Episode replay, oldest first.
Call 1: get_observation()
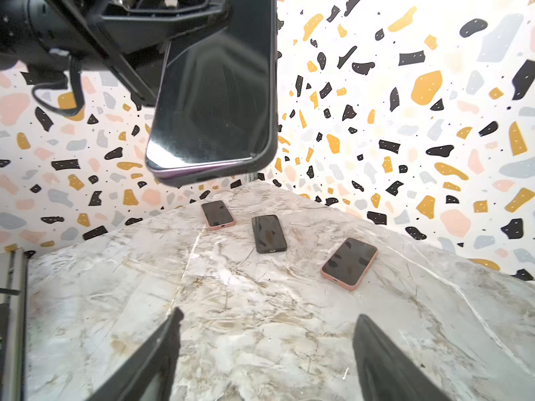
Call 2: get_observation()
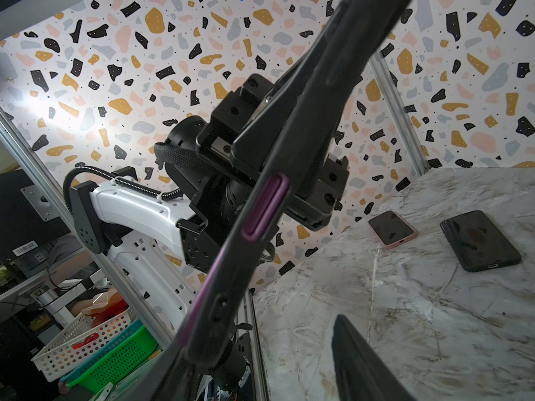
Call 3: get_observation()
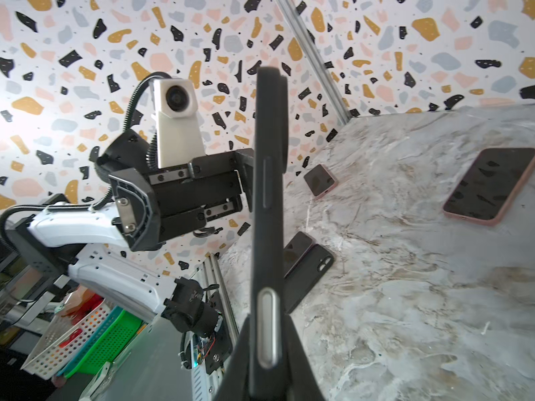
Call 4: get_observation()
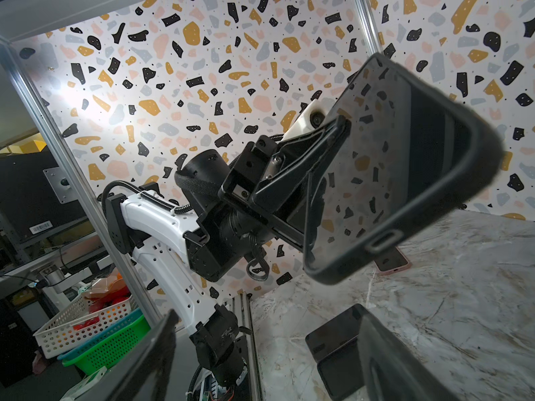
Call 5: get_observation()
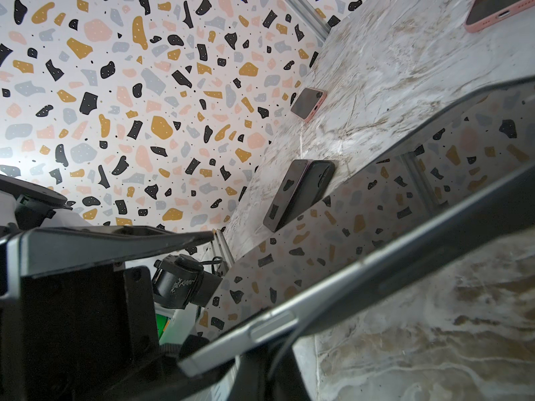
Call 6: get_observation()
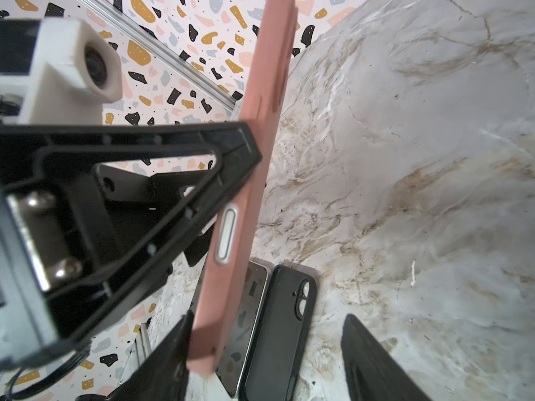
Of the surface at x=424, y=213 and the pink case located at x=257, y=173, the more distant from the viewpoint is the surface at x=424, y=213.
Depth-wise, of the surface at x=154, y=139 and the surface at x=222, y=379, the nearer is the surface at x=154, y=139.
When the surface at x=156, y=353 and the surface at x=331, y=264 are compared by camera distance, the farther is the surface at x=331, y=264.
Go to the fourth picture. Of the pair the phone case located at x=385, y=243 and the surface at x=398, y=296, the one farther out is the surface at x=398, y=296.
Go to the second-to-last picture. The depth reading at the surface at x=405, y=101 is 30 cm.
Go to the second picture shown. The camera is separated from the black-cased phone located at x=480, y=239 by 40 cm.
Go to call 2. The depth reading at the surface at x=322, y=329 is 44 cm.
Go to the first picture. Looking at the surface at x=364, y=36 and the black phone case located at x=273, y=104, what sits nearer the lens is the black phone case located at x=273, y=104.
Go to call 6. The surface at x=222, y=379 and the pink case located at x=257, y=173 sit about 31 cm from each other.
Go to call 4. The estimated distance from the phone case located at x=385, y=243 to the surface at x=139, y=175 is 79 cm.
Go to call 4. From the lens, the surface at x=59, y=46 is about 65 cm away.
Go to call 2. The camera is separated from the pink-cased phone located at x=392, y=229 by 57 cm.
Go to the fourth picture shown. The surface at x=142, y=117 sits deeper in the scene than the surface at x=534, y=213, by 17 cm.
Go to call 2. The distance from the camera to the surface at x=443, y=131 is 67 cm.
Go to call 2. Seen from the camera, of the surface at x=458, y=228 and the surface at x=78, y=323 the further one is the surface at x=78, y=323.
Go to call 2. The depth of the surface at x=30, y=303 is 66 cm.
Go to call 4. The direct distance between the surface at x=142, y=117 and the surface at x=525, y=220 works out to 109 cm.
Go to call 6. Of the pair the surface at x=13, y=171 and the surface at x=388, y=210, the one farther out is the surface at x=388, y=210.
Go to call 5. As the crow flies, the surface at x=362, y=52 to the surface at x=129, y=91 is 62 cm.
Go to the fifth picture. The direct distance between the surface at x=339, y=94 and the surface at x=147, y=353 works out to 49 cm.
